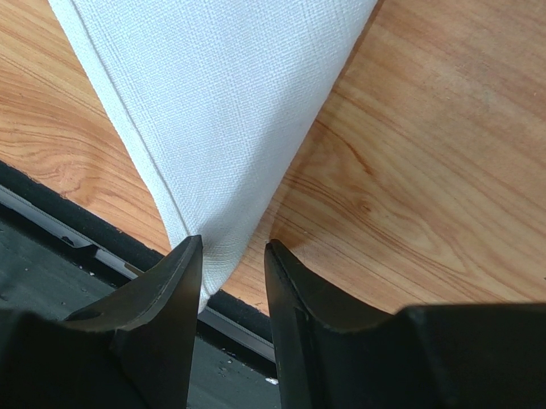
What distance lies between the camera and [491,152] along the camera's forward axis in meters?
0.116

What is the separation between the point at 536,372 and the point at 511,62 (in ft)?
0.316

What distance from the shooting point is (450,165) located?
120mm

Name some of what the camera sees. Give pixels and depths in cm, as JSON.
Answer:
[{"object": "black rail", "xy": [5, 204], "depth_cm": 19.0}, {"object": "napkin", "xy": [219, 85], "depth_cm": 12.1}]

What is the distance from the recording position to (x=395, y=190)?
12.8 cm

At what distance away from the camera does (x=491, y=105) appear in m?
0.109

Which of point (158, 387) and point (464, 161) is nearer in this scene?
point (158, 387)

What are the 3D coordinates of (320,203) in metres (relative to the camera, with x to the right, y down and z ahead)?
(0.017, -0.001, 0.137)

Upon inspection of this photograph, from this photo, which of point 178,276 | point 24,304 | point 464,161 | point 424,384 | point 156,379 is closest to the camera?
point 424,384

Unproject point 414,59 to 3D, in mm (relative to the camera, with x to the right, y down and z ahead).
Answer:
(39, -41, 107)

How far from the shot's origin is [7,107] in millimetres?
147

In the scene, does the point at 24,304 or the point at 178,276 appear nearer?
the point at 178,276

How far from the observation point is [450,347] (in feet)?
0.109

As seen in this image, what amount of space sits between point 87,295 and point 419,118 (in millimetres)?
188

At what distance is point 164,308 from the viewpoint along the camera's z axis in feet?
0.250

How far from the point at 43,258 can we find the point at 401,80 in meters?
0.196

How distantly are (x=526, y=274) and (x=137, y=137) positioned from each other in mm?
148

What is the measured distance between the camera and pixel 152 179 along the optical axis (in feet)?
0.477
